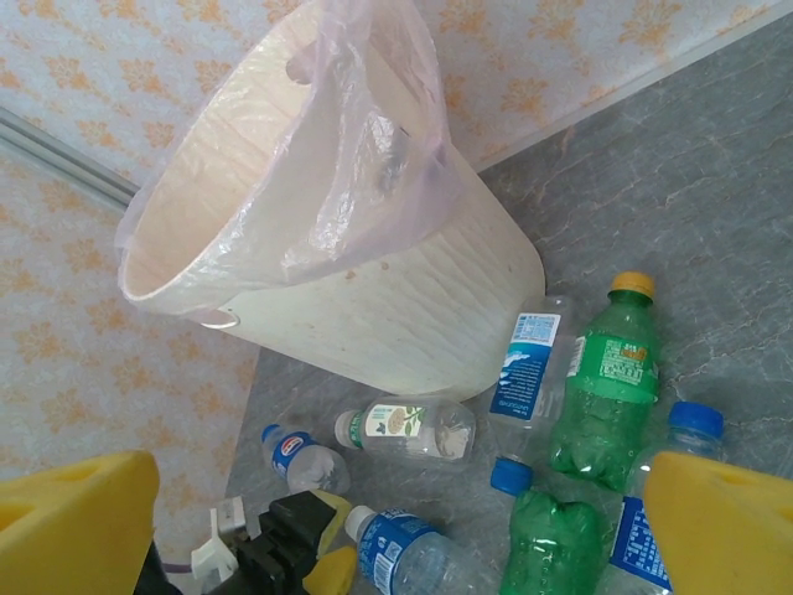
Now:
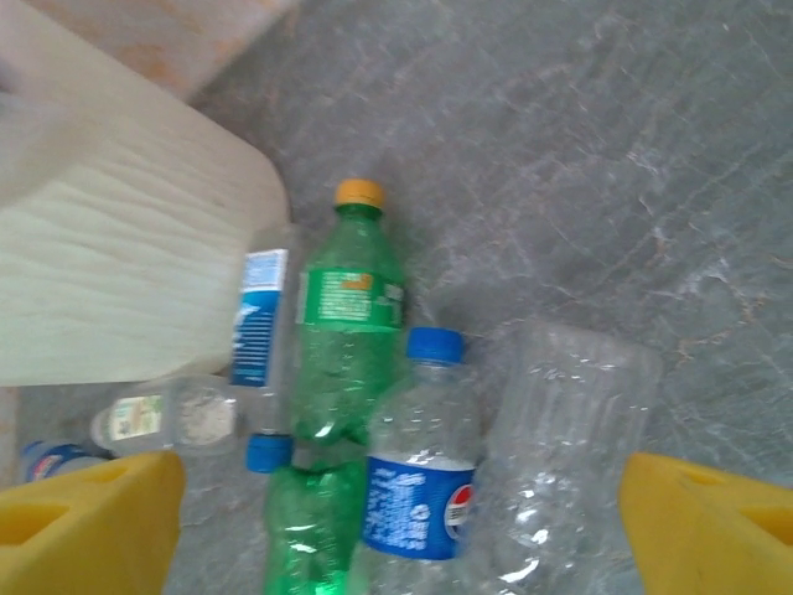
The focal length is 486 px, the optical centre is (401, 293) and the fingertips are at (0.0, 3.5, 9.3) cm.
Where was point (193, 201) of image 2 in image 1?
[497, 264]
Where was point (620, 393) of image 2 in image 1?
out of view
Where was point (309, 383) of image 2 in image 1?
[576, 425]
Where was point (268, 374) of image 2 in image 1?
[531, 411]
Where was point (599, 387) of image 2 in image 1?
out of view
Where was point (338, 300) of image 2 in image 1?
[617, 364]
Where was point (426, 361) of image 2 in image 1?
[690, 431]
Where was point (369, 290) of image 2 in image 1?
[643, 362]
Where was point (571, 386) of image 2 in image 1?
out of view
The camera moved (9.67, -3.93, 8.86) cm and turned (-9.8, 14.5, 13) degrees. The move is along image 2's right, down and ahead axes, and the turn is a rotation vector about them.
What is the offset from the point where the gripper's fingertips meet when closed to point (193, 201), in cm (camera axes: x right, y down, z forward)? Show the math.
Same point in image 1: (497, 264)
Lens distortion: small
Corrected for the turn = (497, 264) rotated by (9.8, -14.5, -13) degrees = (356, 173)
Shift in x = 356 - 193 = 163 px
Pixels from centre = 356 - 401 = -45 px
Depth = (focal length * move right - pixels from centre * move ahead) / shift = (486 * 9.67 - (-45) * 8.86) / 163 = (4699.62 - (-398.7)) / 163 = 5098.32 / 163 = 31.3 cm
Right of the camera = (x - centre x) * depth / focal length = (193 - 401) * 31.3 / 486 = -13.4 cm
Down from the camera = (y - centre y) * depth / focal length = (201 - 293) * 31.3 / 486 = -5.9 cm
Offset = (right, down, depth) - fingertips = (-13.4, -5.9, 31.3) - (0.0, 3.5, 9.3) = (-13.4, -9.4, 22.0) cm
Would the fingertips close on that exact spot? no
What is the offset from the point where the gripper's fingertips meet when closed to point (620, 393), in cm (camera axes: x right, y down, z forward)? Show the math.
Same point in image 1: out of view, so can't triangulate
Depth: about 21.6 cm
Right of the camera = (x - centre x) * depth / focal length = (620 - 401) * 21.6 / 486 = 9.7 cm
Down from the camera = (y - centre y) * depth / focal length = (393 - 293) * 21.6 / 486 = 4.4 cm
Offset = (right, down, depth) - fingertips = (9.7, 4.4, 21.6) - (0.0, 3.5, 9.3) = (9.7, 0.9, 12.3) cm
Would the fingertips close on that exact spot? no
